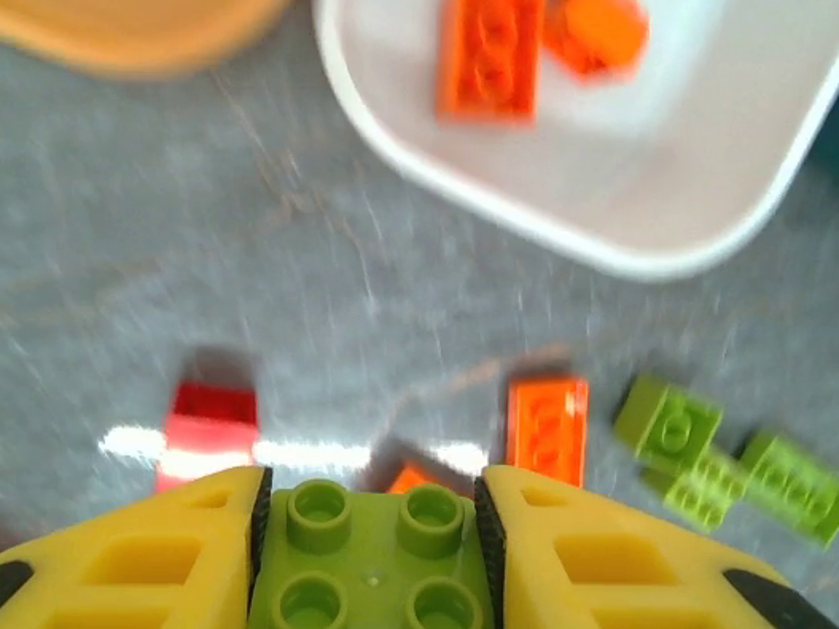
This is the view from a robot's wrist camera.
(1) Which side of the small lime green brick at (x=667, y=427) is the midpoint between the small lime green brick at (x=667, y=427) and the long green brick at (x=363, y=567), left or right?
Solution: Left.
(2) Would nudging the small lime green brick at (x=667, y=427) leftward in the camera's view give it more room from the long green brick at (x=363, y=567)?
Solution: No.
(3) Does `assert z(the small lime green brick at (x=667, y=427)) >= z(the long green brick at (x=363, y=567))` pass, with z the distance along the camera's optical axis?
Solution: Yes.
